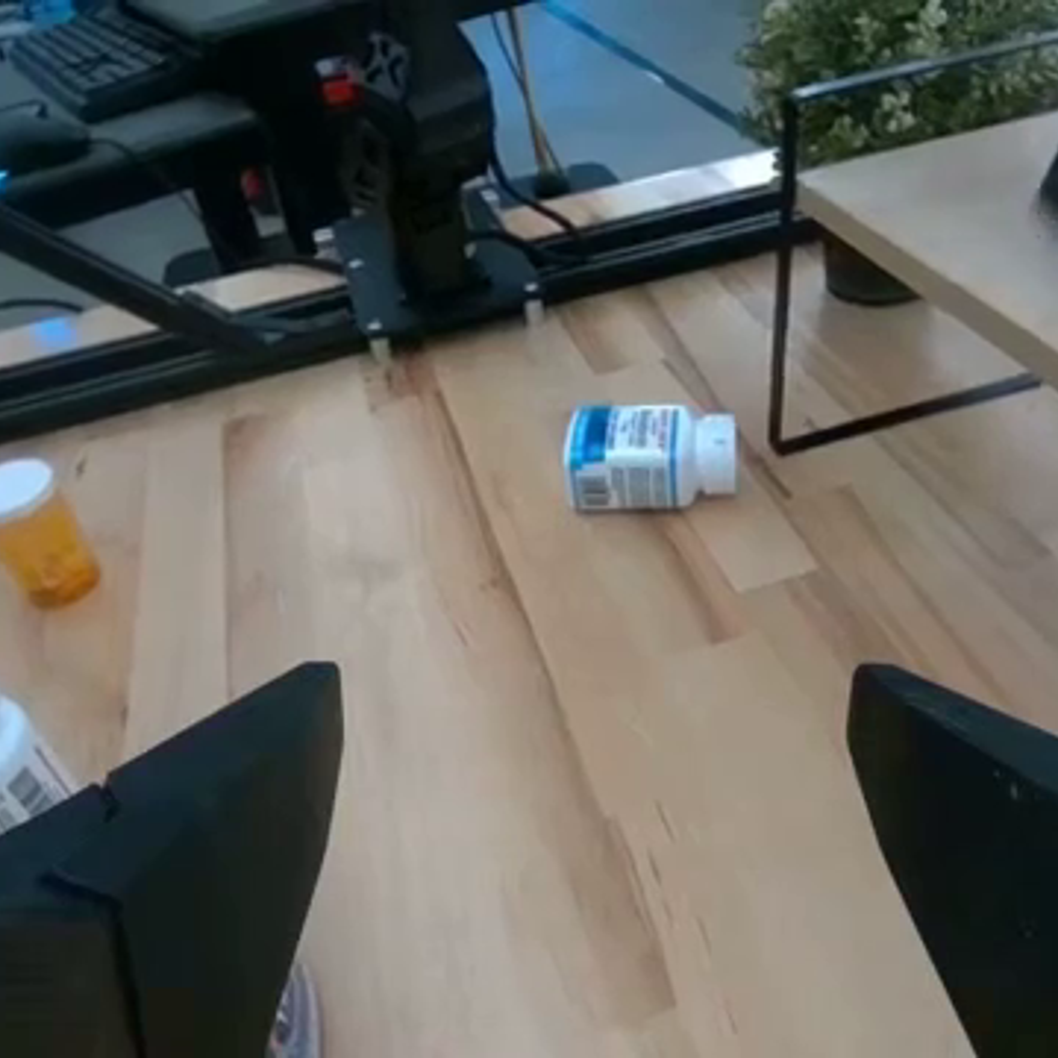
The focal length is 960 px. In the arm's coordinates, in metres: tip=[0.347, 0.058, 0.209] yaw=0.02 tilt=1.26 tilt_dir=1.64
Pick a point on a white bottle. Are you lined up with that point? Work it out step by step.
White bottle: at (650, 454)
Going straight down, the gripper lands: below the image
Gap right in the image ≈ 0.026 m
Gap up in the image ≈ 0.312 m
Image right, in the arm's axes = (cos(yaw), sin(yaw)) = (cos(0.02), sin(0.02)) = (1.000, 0.020)
Image up, in the arm's axes = (-sin(yaw), cos(yaw)) = (-0.020, 1.000)
Move = gap right × image right + gap up × image up = 0.026 × (1.000, 0.020) + 0.312 × (-0.020, 1.000) = (0.020, 0.313) m
Goal = tip + move = (0.347, 0.058) + (0.020, 0.313) = (0.367, 0.371) m
Distance to move = √(0.020² + 0.313²) = 0.314 m
Lined up (within 0.02 m)? 0.314 ≥ 0.02, so no
